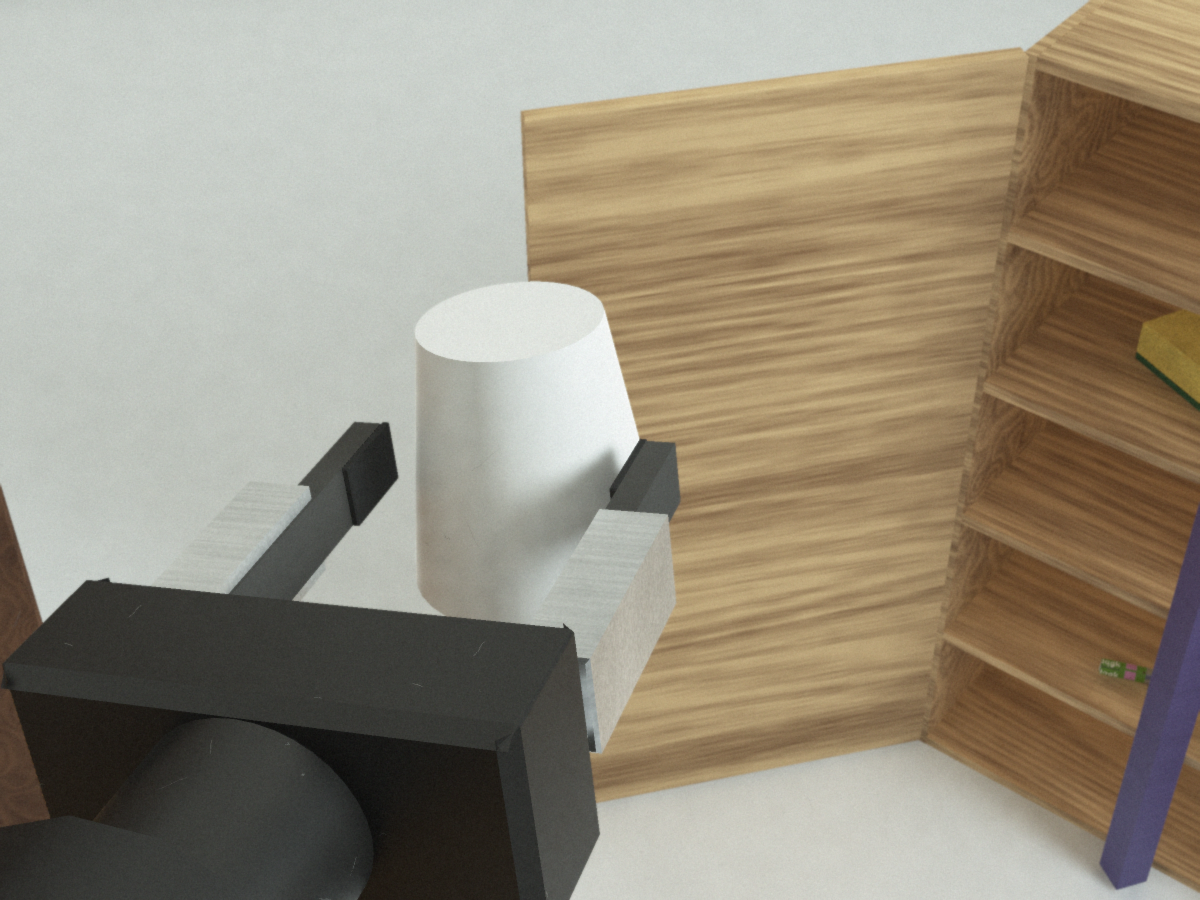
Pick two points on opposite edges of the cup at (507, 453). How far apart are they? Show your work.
Real size ≈ 6.2 cm
Opposite edges: (415, 453), (630, 453)
Size in the image = 630 - 415 = 215 px
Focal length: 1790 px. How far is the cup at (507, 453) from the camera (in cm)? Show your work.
Distance from the camera = focal length × real size / size in the image = 1790 × 6.2 / 215 = 51.6 cm
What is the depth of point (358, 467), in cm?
51.3
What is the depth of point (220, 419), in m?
2.154
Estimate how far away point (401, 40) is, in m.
2.890
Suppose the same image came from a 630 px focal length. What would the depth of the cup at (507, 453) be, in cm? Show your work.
Distance from the camera = focal length × real size / size in the image = 630 × 6.2 / 215 = 18.2 cm
